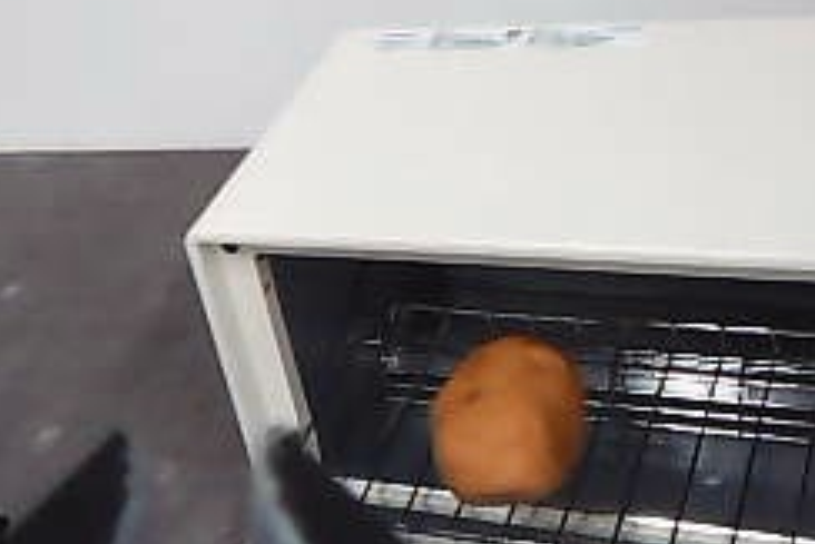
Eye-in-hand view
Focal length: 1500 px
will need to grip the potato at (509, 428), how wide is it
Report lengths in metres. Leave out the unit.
0.067
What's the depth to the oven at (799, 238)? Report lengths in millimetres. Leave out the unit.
574
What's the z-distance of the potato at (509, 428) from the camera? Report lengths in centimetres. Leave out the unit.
66.4
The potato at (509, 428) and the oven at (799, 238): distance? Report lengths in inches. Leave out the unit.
6.2
